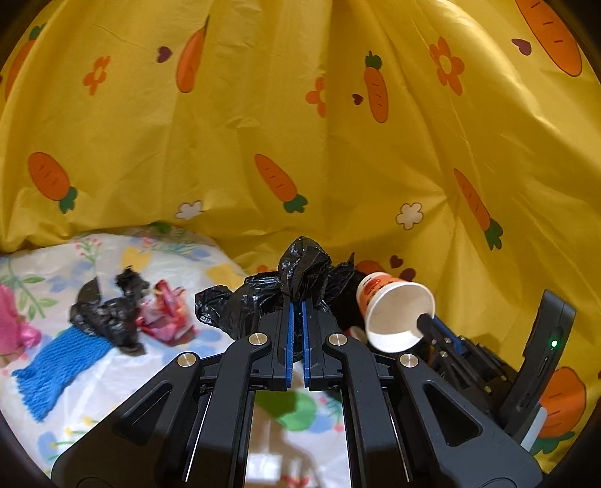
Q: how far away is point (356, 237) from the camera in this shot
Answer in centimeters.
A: 55cm
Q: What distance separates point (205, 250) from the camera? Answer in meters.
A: 0.48m
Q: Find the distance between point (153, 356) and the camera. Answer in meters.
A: 0.22m
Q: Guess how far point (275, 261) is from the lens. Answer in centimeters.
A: 66cm
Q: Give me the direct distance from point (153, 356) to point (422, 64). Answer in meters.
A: 0.59m
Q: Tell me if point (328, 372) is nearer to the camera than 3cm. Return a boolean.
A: false
